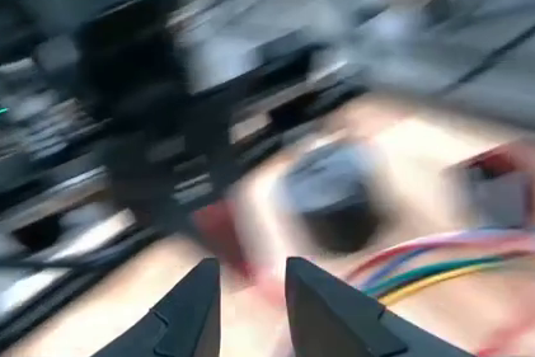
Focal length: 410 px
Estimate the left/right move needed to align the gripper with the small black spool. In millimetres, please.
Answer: right: 101 millimeters
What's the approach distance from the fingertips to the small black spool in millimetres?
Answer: about 296 millimeters
